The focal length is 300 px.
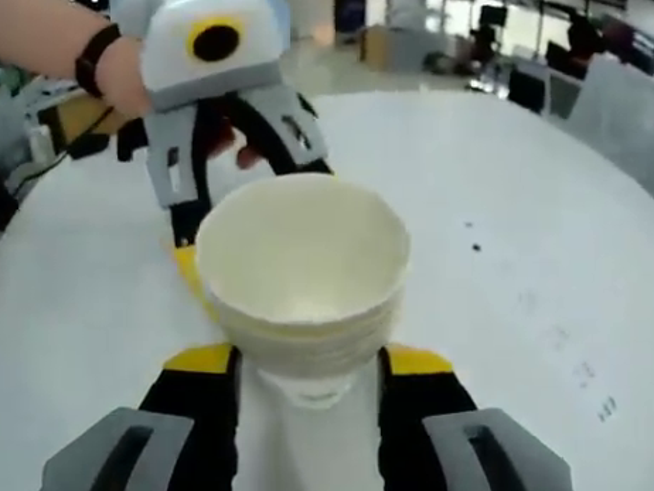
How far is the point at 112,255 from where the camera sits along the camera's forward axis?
0.236 m

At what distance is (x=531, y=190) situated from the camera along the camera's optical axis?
33.6 cm

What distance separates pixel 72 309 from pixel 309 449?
0.218 metres

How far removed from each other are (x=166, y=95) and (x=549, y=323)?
1.018 ft

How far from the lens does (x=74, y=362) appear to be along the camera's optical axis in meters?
0.151

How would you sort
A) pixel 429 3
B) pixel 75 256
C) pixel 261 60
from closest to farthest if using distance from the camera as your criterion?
pixel 261 60 → pixel 75 256 → pixel 429 3

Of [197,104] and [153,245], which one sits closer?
[197,104]

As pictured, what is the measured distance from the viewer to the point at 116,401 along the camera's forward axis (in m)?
0.141

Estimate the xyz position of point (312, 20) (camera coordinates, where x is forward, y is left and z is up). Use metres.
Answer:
(4.119, 0.192, 3.849)

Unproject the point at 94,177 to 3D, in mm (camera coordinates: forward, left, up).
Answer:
(348, 352, 94)

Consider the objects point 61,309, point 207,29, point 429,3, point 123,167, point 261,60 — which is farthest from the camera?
point 429,3

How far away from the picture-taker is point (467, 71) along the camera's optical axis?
3680mm

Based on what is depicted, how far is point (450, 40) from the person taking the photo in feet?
11.596

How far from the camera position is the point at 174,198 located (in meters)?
0.133

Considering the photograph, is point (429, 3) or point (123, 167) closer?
point (123, 167)

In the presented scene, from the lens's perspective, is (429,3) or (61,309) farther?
(429,3)

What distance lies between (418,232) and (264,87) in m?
0.187

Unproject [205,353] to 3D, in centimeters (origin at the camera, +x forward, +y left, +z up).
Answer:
(9.3, 4.1, -3.8)

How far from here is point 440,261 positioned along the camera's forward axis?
0.803 ft

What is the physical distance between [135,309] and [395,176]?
1.004ft

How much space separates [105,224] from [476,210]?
41.0 centimetres

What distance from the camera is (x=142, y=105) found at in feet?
0.457

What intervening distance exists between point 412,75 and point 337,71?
1.192 m
